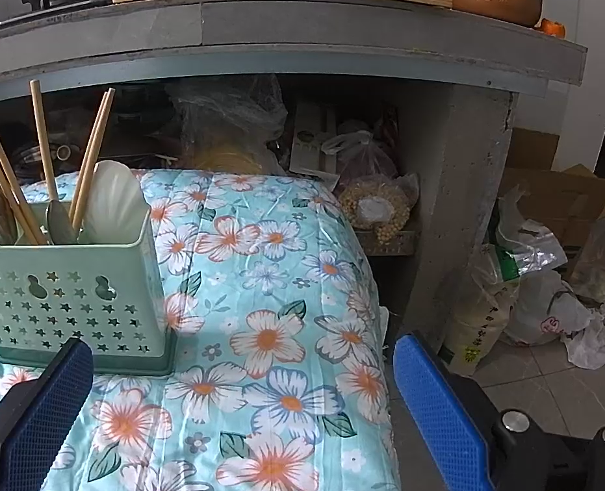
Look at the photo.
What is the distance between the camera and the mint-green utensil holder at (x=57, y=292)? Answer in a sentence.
Along the camera's viewing axis, the mint-green utensil holder at (x=57, y=292) is 26.1 centimeters out.
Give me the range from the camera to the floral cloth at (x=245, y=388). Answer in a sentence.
In camera coordinates, the floral cloth at (x=245, y=388) has a depth of 30.9 centimeters.
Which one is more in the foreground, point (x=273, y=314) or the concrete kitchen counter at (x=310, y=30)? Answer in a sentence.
Out of point (x=273, y=314) and the concrete kitchen counter at (x=310, y=30), closest to the camera is point (x=273, y=314).
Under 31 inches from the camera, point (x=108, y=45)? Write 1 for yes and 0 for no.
1
